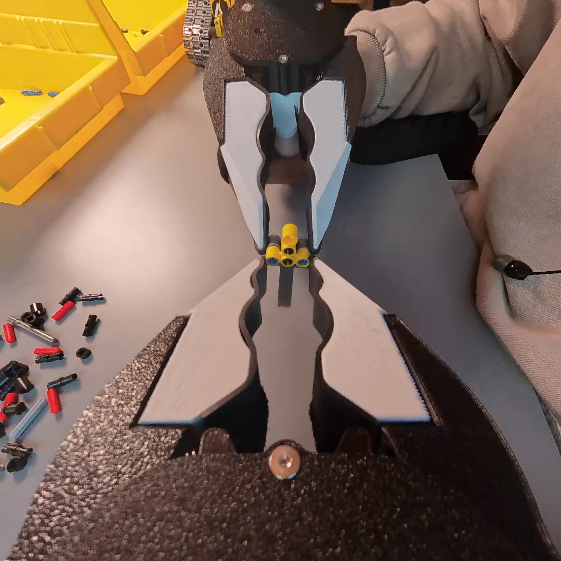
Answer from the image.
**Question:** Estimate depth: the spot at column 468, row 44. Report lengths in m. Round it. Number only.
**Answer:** 0.25

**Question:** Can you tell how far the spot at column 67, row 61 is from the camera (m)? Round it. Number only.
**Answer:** 0.34

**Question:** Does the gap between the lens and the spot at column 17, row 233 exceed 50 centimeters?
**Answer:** no

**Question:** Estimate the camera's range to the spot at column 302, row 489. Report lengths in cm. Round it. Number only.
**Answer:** 5

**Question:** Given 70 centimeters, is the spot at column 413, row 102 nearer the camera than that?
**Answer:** yes

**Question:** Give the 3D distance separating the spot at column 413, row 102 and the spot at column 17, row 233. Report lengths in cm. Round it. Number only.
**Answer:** 40

